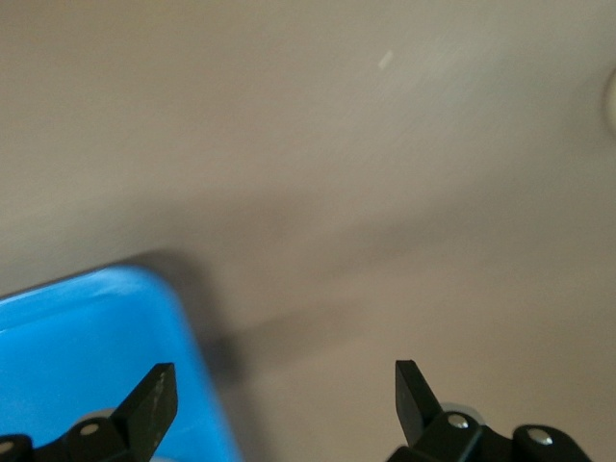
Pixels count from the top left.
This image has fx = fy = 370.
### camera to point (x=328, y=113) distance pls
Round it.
About 25 centimetres.

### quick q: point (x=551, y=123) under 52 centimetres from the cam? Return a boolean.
True

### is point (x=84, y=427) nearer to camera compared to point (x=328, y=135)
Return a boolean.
True

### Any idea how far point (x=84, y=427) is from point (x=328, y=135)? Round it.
About 20 centimetres.

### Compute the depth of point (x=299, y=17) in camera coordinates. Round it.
About 24 centimetres.

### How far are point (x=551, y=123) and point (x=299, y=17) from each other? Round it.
About 19 centimetres.

